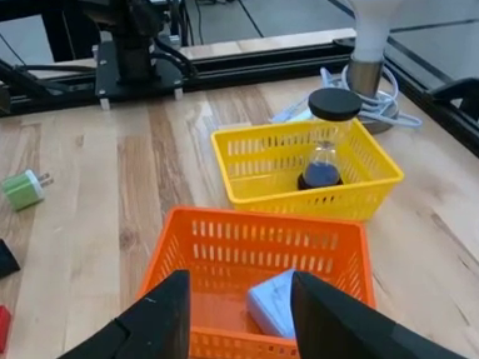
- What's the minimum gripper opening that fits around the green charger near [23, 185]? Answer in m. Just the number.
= 0.035
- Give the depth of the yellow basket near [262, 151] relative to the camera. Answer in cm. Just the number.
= 43.2
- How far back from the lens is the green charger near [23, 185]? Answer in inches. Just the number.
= 16.5
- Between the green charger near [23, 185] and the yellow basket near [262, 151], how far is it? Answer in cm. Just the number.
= 25.2
